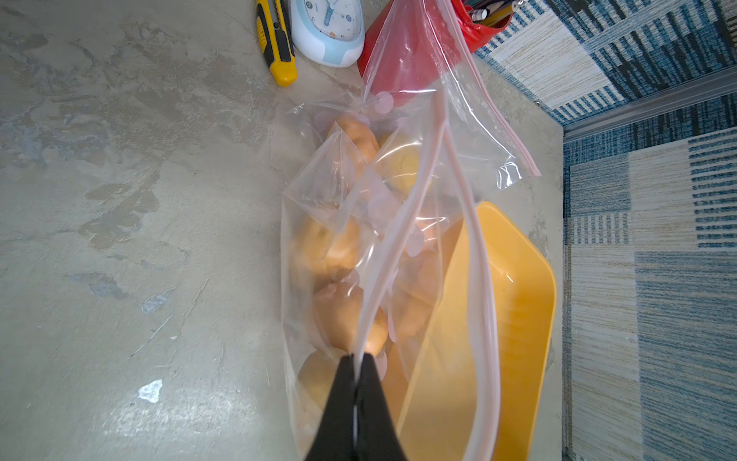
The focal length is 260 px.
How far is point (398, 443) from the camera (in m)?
0.060
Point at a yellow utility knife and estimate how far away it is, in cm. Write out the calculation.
Pixel: (272, 21)
Opposite edges: (260, 44), (291, 40)
Apparent size = √((291 - 260)² + (44 - 40)²) = 31 px
Real size ≈ 3.6 cm
Distance = focal length · real size / apparent size = 260 · 3.6 / 31 = 30.2 cm
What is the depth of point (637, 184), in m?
0.573
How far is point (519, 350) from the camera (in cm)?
42.0
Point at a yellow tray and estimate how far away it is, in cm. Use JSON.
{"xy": [526, 317], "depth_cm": 43.7}
